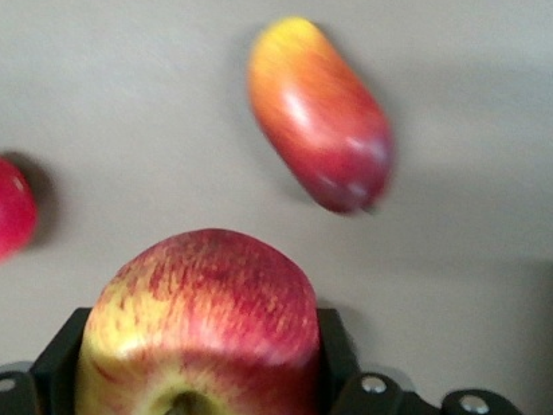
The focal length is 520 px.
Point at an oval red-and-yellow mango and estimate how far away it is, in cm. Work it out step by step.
Pixel: (322, 113)
Edge pixels: (258, 36), (381, 197)
Apparent span = sqrt((381 - 258)**2 + (197 - 36)**2) = 203 px
Real span ~ 11.7 cm
Distance = focal length * real span / apparent span = 520 * 11.7 / 203 = 30.0 cm
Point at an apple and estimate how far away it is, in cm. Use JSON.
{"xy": [200, 335], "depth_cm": 11.7}
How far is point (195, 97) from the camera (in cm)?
34.7
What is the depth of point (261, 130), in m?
0.345
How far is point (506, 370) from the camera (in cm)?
34.8
